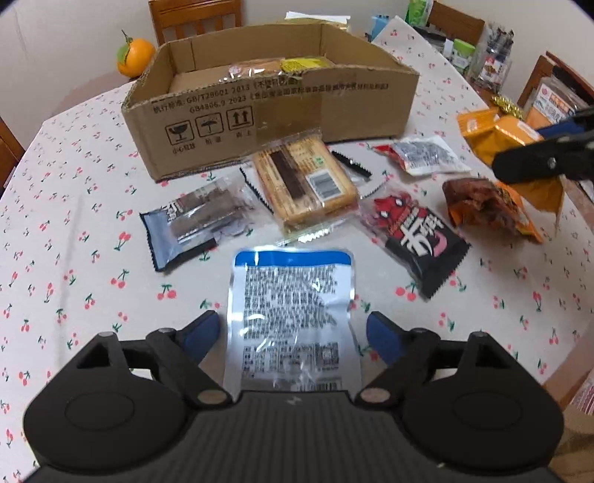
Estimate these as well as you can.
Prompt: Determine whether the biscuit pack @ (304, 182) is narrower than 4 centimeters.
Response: no

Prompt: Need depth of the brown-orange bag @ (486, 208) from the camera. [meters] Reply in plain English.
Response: From the viewpoint of this photo, the brown-orange bag @ (486, 208) is 0.182 meters away.

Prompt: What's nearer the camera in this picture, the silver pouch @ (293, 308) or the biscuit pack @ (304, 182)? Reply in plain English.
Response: Comparing how far the silver pouch @ (293, 308) and the biscuit pack @ (304, 182) are from the camera, the nearer is the silver pouch.

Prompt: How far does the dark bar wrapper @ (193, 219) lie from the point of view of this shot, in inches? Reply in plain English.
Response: Along the camera's viewing axis, the dark bar wrapper @ (193, 219) is 7.1 inches out.

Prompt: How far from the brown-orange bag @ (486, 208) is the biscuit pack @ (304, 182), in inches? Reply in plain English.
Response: The real-world distance between the biscuit pack @ (304, 182) and the brown-orange bag @ (486, 208) is approximately 5.9 inches.

